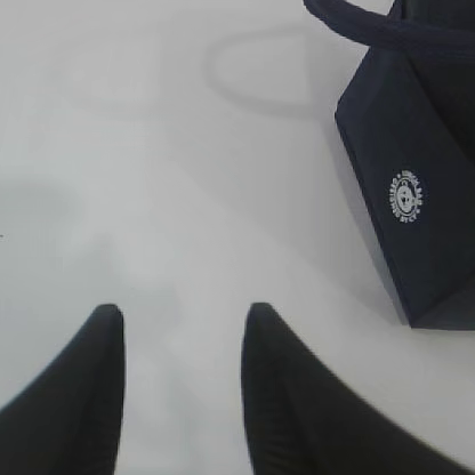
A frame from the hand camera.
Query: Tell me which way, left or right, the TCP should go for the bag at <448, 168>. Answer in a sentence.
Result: To reach the bag at <448, 168>, the hand has to go right.
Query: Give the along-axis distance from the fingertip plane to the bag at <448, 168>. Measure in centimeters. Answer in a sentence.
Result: The gripper's remaining advance to be level with the bag at <448, 168> is 13.2 centimeters.
